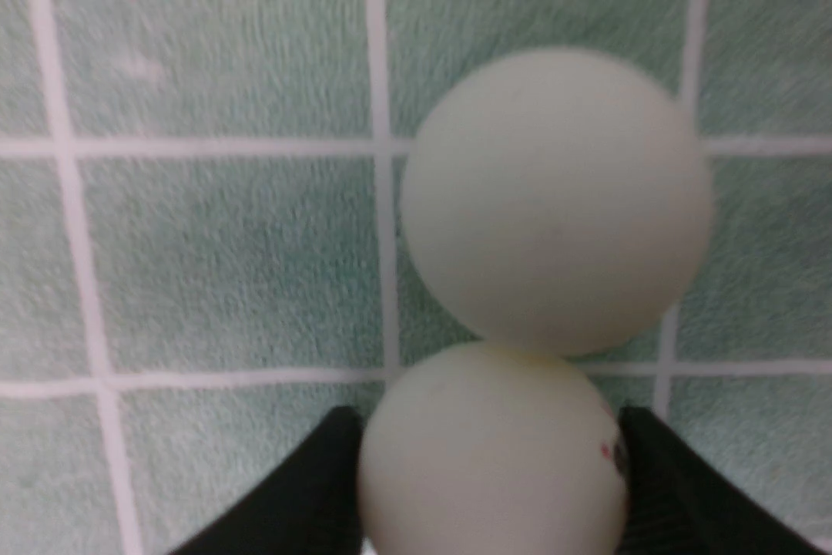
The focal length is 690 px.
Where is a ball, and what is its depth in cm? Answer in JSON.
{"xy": [555, 195], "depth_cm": 9.0}
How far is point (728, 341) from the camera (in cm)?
12.5
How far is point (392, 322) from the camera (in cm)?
12.1
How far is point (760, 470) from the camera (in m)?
0.13
